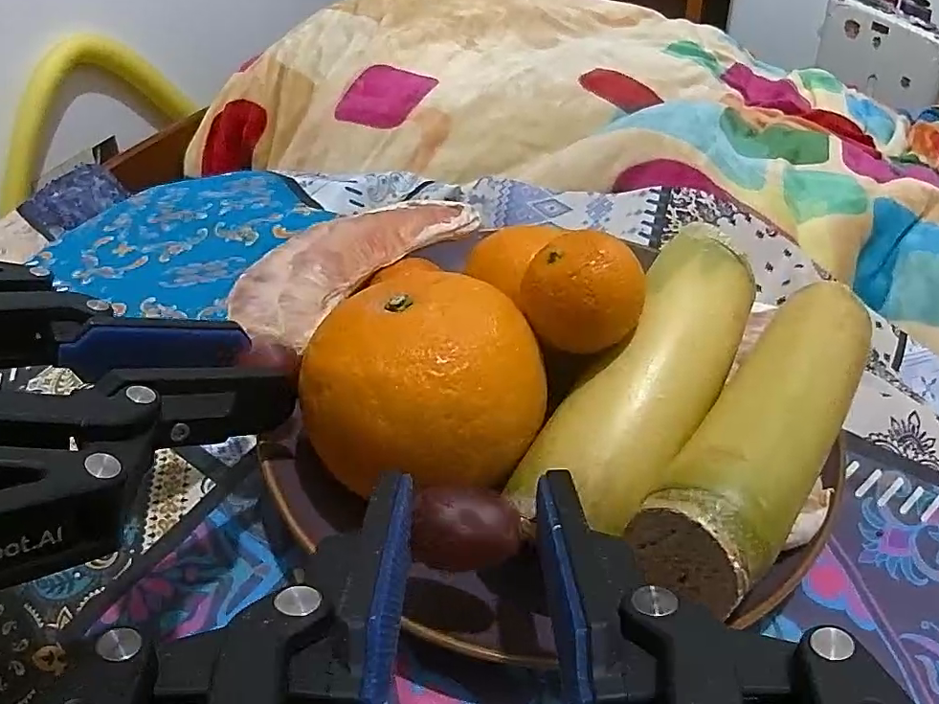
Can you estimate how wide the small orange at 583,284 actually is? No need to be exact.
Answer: 3 centimeters
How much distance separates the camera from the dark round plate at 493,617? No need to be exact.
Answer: 13 centimeters
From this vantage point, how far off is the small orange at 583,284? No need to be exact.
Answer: 15 centimeters
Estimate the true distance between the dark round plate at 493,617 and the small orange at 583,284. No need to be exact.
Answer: 8 centimeters
